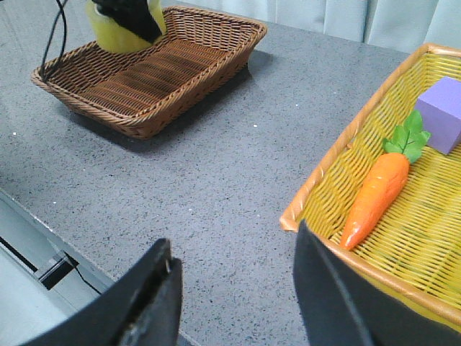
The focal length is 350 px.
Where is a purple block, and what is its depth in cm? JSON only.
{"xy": [439, 104], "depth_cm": 41.8}
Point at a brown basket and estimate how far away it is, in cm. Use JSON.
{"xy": [133, 93], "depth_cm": 59.1}
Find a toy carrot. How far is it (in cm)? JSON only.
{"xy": [385, 182], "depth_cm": 37.9}
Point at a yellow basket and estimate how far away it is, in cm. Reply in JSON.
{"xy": [408, 257], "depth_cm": 35.0}
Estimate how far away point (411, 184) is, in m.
0.418
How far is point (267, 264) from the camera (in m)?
0.361
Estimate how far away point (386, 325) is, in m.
0.065
